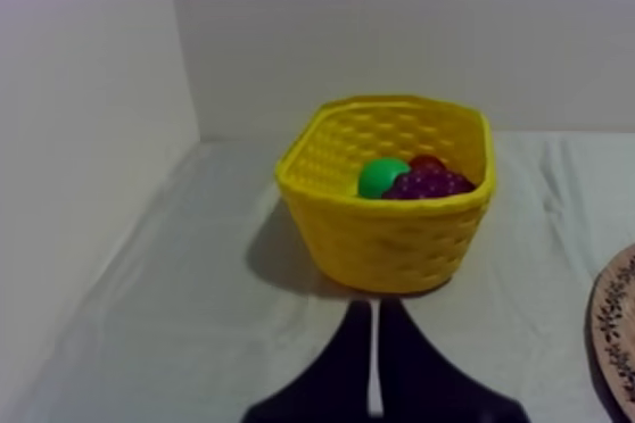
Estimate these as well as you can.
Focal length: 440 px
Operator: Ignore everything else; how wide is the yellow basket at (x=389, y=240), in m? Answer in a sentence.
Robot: From the image, the width of the yellow basket at (x=389, y=240) is estimated at 0.17 m.
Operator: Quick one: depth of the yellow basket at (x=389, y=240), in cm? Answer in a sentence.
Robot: The yellow basket at (x=389, y=240) appears at a camera distance of 35 cm.
